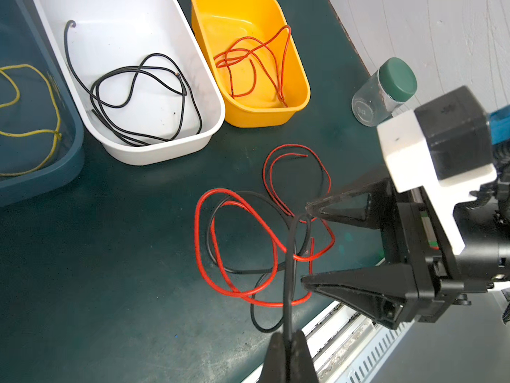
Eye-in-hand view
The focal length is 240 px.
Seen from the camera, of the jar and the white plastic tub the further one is the jar.
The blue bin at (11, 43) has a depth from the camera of 30.2 cm.
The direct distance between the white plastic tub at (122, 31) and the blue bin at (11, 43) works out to 13.1 cm.
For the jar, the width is 7.9 cm.
